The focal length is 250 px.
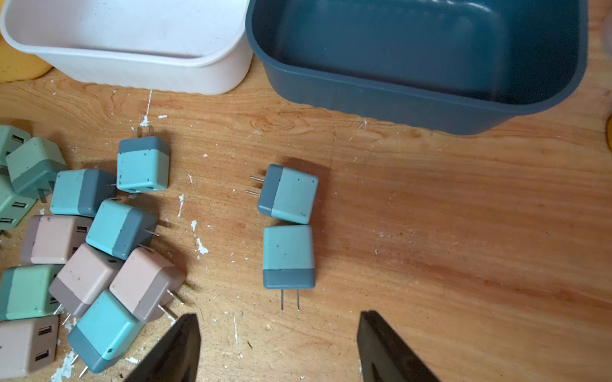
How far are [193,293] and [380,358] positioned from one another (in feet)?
0.629

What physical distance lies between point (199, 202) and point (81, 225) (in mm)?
113

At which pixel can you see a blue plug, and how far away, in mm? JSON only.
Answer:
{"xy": [287, 255], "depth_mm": 202}

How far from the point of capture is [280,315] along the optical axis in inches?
8.51

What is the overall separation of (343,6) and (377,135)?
0.472 feet

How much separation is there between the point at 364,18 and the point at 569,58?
16.9cm

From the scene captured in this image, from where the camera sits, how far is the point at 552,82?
0.203 metres

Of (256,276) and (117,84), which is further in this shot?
(117,84)

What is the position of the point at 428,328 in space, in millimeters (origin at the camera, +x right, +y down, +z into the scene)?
(96, 102, 215)

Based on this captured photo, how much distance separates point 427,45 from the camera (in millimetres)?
267

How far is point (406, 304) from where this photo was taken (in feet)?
0.717

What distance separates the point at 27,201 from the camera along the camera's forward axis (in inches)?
8.91

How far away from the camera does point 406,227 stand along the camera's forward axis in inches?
9.14

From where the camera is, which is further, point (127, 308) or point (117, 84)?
point (117, 84)

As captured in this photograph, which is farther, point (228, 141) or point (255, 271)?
point (228, 141)

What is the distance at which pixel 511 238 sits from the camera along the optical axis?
0.756ft

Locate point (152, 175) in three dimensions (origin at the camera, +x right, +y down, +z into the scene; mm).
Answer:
(-142, -14, 216)

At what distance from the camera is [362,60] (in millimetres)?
264
